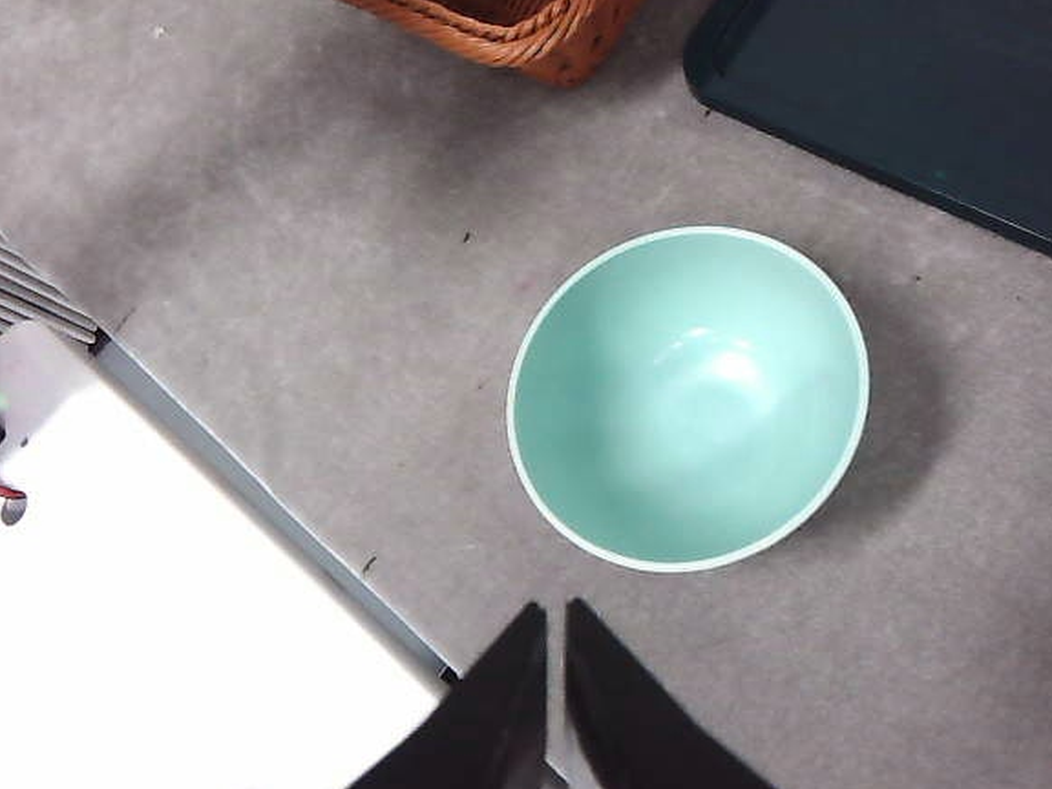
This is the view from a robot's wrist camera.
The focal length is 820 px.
Which way does the teal bowl at (689, 386) travel if it's shoved outward, away from the photo's middle, right or left?
Answer:
Right
Should a planner that only sees the left half of the picture be able to grasp the teal bowl at (689, 386)?
Answer:
No
